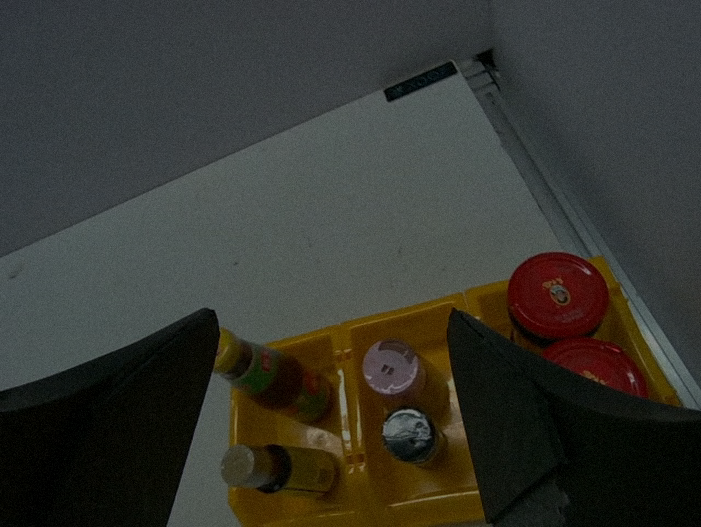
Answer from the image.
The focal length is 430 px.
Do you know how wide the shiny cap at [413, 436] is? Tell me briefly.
Just about 40 mm.
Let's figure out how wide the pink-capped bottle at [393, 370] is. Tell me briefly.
Approximately 47 mm.
